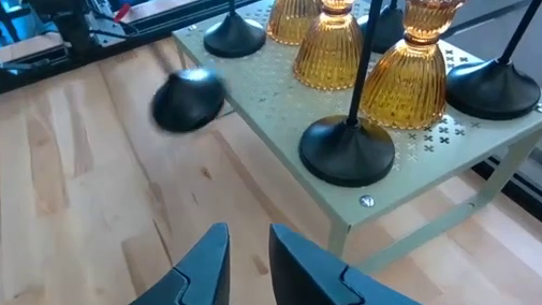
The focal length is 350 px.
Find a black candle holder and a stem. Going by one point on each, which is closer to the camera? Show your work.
Black candle holder: pixel (235, 38), depth ~ 36.5 cm
Stem: pixel (504, 60), depth ~ 26.2 cm
Depths: 26.2 < 36.5
Closer to the camera: stem
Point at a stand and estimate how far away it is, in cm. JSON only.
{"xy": [493, 92], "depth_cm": 26.4}
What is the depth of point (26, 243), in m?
0.413
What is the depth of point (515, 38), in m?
0.249
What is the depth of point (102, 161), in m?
0.487
